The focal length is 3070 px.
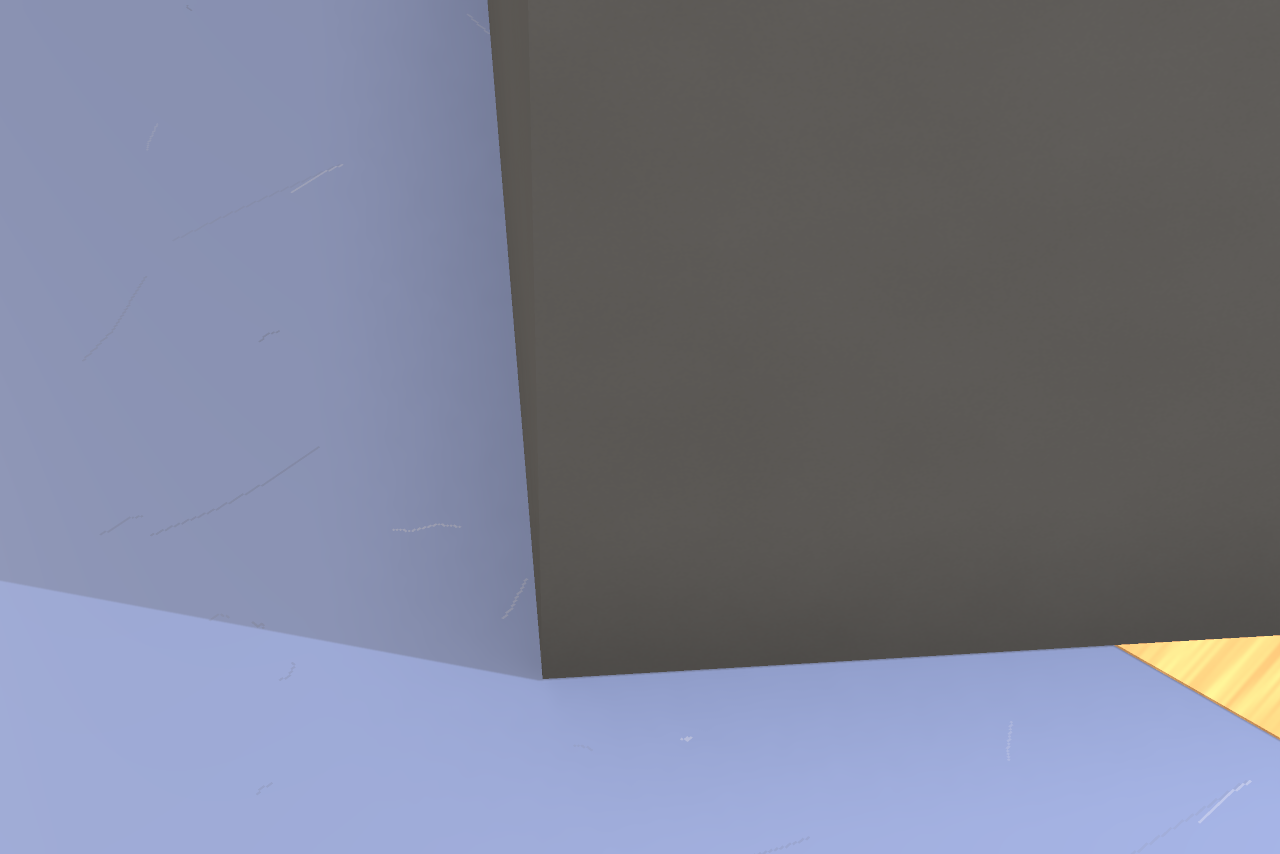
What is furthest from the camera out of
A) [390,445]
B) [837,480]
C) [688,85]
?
[390,445]

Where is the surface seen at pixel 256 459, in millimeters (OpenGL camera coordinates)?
(-72, -6, -579)

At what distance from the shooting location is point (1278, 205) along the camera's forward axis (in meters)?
0.475

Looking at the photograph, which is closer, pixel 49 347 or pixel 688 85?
pixel 688 85

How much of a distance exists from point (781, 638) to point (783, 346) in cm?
7.1

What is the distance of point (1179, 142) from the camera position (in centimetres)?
46.4

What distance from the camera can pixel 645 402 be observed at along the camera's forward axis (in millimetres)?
494

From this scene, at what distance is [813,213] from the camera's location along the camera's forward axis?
46.8 cm

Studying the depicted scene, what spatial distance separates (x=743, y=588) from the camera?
0.528 m

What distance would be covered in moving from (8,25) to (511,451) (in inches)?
6.76

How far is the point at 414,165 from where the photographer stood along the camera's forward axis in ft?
2.096

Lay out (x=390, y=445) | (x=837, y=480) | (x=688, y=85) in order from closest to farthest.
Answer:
(x=688, y=85) < (x=837, y=480) < (x=390, y=445)

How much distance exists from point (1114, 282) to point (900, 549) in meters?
0.067

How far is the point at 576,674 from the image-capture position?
1.773 ft

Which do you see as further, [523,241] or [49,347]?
[49,347]

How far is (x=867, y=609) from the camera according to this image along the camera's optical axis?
535mm

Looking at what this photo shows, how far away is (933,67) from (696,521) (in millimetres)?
100

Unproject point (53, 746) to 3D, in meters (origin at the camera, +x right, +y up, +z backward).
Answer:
(-0.101, -0.055, -0.530)

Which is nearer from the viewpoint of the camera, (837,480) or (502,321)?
(837,480)

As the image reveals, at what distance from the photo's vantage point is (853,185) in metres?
0.465

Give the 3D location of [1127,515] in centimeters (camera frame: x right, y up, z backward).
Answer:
(8.3, -1.5, -52.3)

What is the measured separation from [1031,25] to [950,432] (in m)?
0.084
